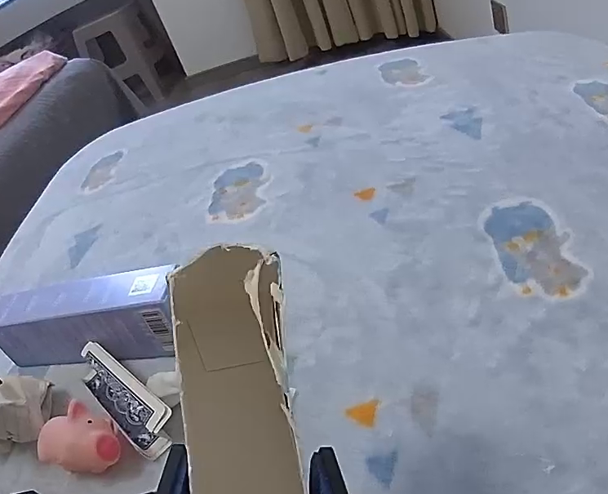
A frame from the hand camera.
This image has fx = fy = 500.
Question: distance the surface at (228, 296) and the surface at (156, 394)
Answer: 0.159 metres

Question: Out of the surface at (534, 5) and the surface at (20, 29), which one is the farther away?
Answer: The surface at (20, 29) is deeper.

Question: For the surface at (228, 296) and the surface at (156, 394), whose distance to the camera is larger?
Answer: Looks like the surface at (156, 394).

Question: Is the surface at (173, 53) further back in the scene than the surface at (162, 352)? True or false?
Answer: true

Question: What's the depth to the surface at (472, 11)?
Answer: It's about 1.328 metres away.

